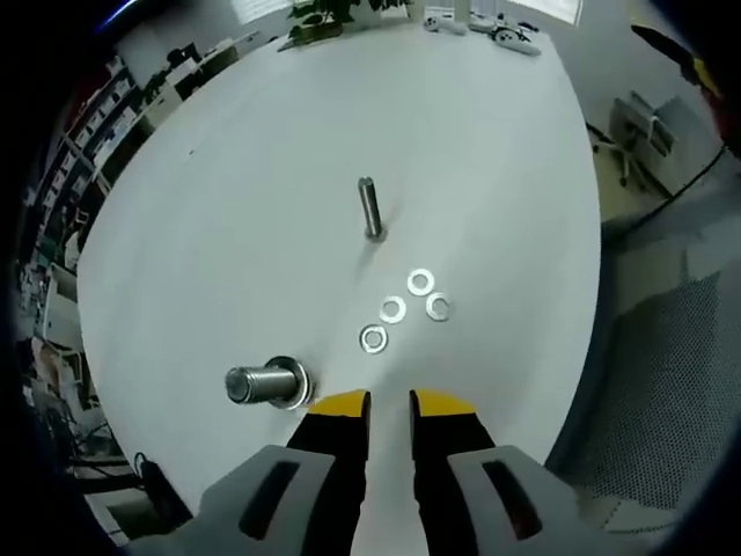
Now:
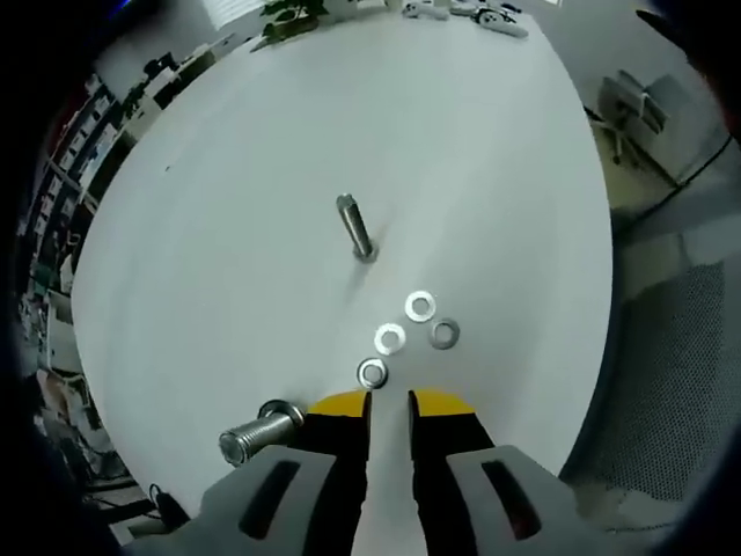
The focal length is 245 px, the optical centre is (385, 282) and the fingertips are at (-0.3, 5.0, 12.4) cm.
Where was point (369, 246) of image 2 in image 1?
[380, 227]
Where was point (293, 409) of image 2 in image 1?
[298, 366]
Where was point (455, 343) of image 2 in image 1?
[451, 317]
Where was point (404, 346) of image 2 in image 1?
[404, 317]
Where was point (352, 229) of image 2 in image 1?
[368, 207]
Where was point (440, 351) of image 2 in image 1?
[436, 323]
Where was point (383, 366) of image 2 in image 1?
[384, 333]
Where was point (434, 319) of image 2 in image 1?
[432, 293]
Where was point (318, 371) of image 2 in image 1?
[324, 334]
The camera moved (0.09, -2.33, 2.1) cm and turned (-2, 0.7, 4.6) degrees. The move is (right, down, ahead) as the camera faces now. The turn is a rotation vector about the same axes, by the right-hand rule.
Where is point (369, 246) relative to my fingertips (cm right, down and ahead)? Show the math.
In image 1: (380, 227)
Lens distortion: small
Without the rotation = (380, 227) rotated by (2, -0.7, -4.6) degrees = (372, 219)
Shift in y = 219 - 246 = -27 px
Pixels from centre = 219 - 282 = -63 px
Depth = (focal length · move down - pixels from centre · move ahead) / shift = (245 · (-2.33) - (-63) · 2.1) / (-27) = (-570.85 - (-132.3)) / (-27) = -438.55 / (-27) = 16.2 cm
Right of the camera = (x - centre x) · depth / focal length = (369 - 385) · 16.2 / 245 = -1.1 cm
Down from the camera = (y - centre y) · depth / focal length = (246 - 282) · 16.2 / 245 = -2.4 cm
Offset = (right, down, depth) - fingertips = (-1.1, -2.4, 16.2) - (-0.3, 5.0, 12.4) = (-0.8, -7.4, 3.8) cm
If I closed now, would that point be between the fingertips? no
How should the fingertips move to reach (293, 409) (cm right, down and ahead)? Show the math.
In image 1: (298, 366)
Lens distortion: too large to triangulate
Depth by eye ≈ 13.0 cm
Right of the camera ≈ -5.7 cm
Down from the camera ≈ 7.9 cm
Offset = (right, down, depth) - fingertips = (-5.7, 7.9, 13.0) - (-0.3, 5.0, 12.4) = (-5.4, 2.9, 0.6) cm
If I closed now, would that point be between the fingertips? no
